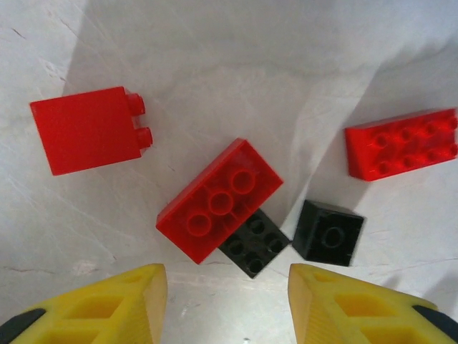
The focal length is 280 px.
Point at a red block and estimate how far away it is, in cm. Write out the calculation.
Position in the image: (86, 140)
Edge pixels: (85, 93), (101, 165)
Span in pixels = √((101 - 85)² + (165 - 93)²) = 74 px
Real span ≈ 3.1 cm
Depth = focal length × real span / span in pixels = 280 × 3.1 / 74 = 11.7 cm
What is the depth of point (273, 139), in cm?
16.8
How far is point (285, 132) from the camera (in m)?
0.168
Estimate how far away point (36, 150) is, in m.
0.145
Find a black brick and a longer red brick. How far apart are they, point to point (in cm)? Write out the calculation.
Black brick: at (254, 245), depth ≈ 15.6 cm
Longer red brick: at (402, 143), depth ≈ 15.9 cm
Offset in the image plane ≈ 10.2 cm
Depth offset = 15.9 - 15.6 = 0.3 cm
Straight-line distance = √(offset in the image plane² + depth offset²) = √(10.2² + 0.3²) = 10.2 cm
